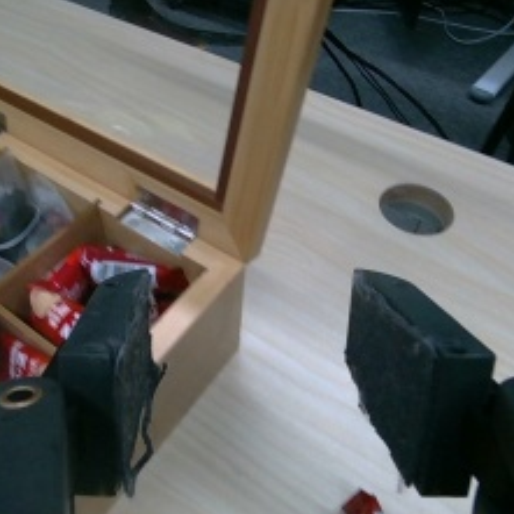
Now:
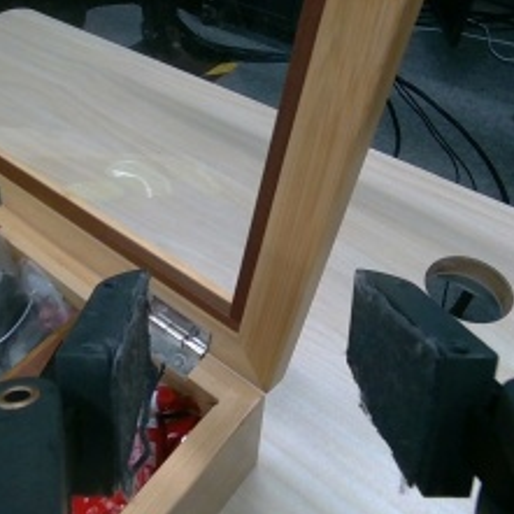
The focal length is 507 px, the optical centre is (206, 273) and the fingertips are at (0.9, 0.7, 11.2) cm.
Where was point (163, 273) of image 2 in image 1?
[158, 171]
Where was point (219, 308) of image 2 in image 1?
[206, 193]
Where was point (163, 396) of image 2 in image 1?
[161, 270]
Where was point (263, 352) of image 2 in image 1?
[242, 229]
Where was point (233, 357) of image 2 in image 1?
[218, 235]
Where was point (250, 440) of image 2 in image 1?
[234, 309]
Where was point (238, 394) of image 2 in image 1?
[223, 264]
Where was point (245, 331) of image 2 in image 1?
[226, 212]
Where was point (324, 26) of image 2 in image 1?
out of view
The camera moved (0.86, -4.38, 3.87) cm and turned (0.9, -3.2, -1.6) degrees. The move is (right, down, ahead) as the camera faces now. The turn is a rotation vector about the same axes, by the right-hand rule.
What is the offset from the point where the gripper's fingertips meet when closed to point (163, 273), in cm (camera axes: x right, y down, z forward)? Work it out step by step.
Match in image 1: (158, 171)
Lens distortion: small
With the camera's turn undone = (158, 171) rotated by (-0.9, 3.2, 1.6) degrees = (189, 179)
Shift in y = 179 − 273 = -94 px
Pixels from centre = 179 − 273 = -94 px
Depth = (focal length × move down − pixels from centre × move ahead) / shift = (507 × (-4.38) − (-94) × 3.87) / (-94) = (-2220.66 − (-363.78)) / (-94) = -1856.88 / (-94) = 19.8 cm
Right of the camera = (x − centre x) × depth / focal length = (163 − 206) × 19.8 / 507 = -1.7 cm
Down from the camera = (y − centre y) × depth / focal length = (273 − 273) × 19.8 / 507 = 0.0 cm
From the fingertips = (right, down, depth) − fingertips = (-1.7, 0.0, 19.8) − (0.9, 0.7, 11.2) = (-2.6, -0.7, 8.6) cm
If I closed now, would that point be between the fingertips? no
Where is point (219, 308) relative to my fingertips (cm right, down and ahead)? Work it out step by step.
Match in image 1: (206, 193)
Lens distortion: small
With the camera's turn undone = (206, 193) rotated by (-0.9, 3.2, 1.6) degrees = (236, 201)
Shift in y = 201 − 308 = -107 px
Pixels from centre = 201 − 273 = -72 px
Depth = (focal length × move down − pixels from centre × move ahead) / shift = (507 × (-4.38) − (-72) × 3.87) / (-107) = (-2220.66 − (-278.64)) / (-107) = -1942.02 / (-107) = 18.1 cm
Right of the camera = (x − centre x) × depth / focal length = (219 − 206) × 18.1 / 507 = 0.5 cm
Down from the camera = (y − centre y) × depth / focal length = (308 − 273) × 18.1 / 507 = 1.2 cm
From the fingertips = (right, down, depth) − fingertips = (0.5, 1.2, 18.1) − (0.9, 0.7, 11.2) = (-0.4, 0.5, 6.9) cm
If I closed now, would that point be between the fingertips? no
